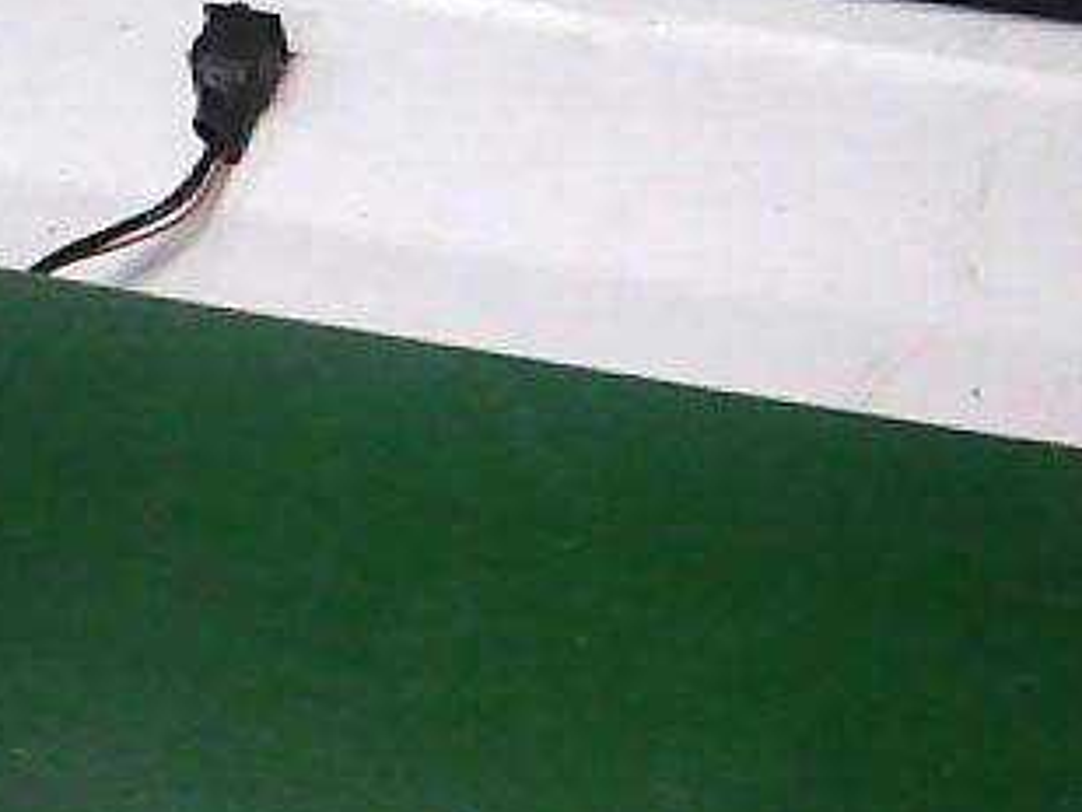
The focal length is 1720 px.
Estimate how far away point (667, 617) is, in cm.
30.7
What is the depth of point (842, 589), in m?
0.307
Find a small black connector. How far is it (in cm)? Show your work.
Pixel: (236, 54)
Opposite edges: (206, 142), (256, 11)
Span in pixels = sqrt((256 - 206)**2 + (142 - 11)**2) = 140 px
True span ~ 3.8 cm
Distance = focal length * true span / span in pixels = 1720 * 3.8 / 140 = 46.7 cm
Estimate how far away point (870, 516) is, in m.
0.313
